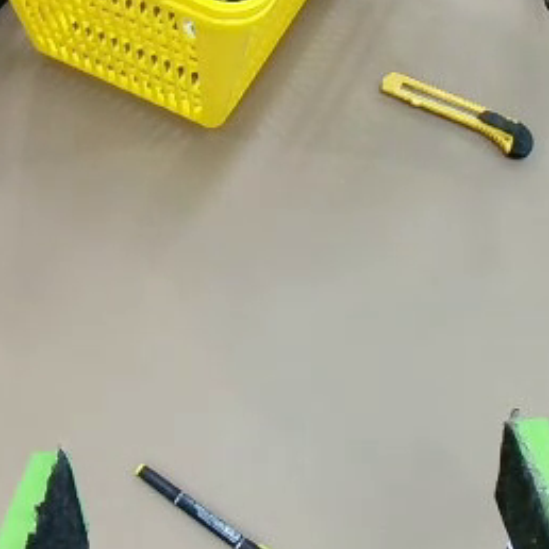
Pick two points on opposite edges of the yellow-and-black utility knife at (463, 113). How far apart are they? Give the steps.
Physical size ≈ 14.2 cm
Edge pixels: (390, 75), (531, 148)
Size in the image = √((531 − 390)² + (148 − 75)²) = 159 px
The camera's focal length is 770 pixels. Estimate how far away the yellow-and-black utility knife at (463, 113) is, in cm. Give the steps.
Depth = focal length × physical size ÷ size in the image = 770 × 14.2 ÷ 159 = 68.8 cm
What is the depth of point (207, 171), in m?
0.623
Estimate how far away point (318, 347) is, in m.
0.560
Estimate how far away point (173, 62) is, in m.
0.551
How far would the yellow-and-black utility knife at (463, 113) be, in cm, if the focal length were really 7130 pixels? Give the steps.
Depth = focal length × physical size ÷ size in the image = 7130 × 14.2 ÷ 159 = 636.8 cm
